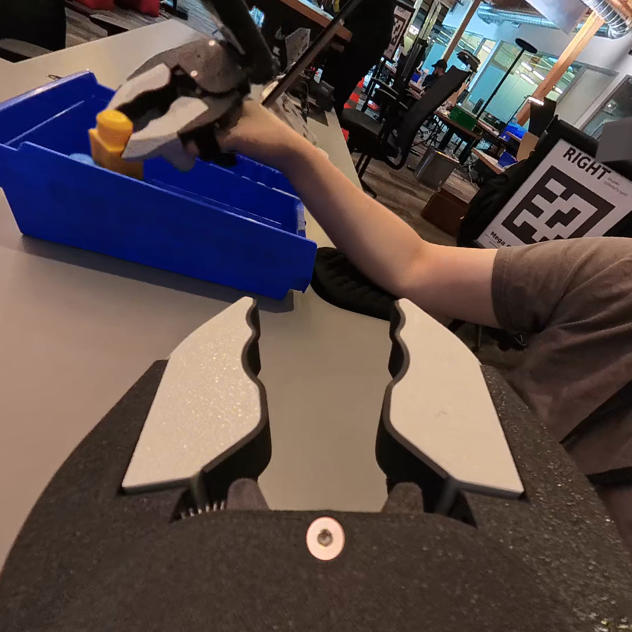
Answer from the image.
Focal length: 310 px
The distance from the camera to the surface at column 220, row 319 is 11.1 cm.
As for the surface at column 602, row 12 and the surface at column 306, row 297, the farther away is the surface at column 602, row 12.
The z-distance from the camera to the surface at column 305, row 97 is 135.5 cm.
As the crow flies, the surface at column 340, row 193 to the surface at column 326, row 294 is 13.6 cm.
